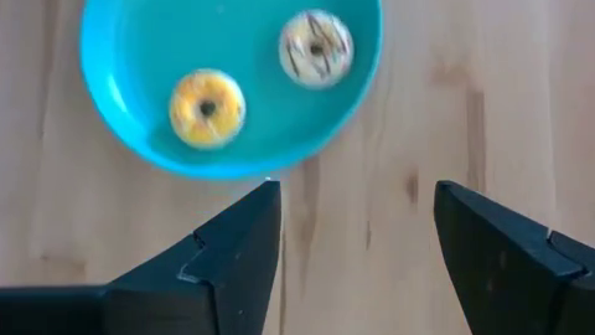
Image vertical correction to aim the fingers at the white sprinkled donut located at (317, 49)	Up.
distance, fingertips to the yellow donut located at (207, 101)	18cm.
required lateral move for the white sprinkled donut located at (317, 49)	Left.
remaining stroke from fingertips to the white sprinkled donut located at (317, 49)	17cm.
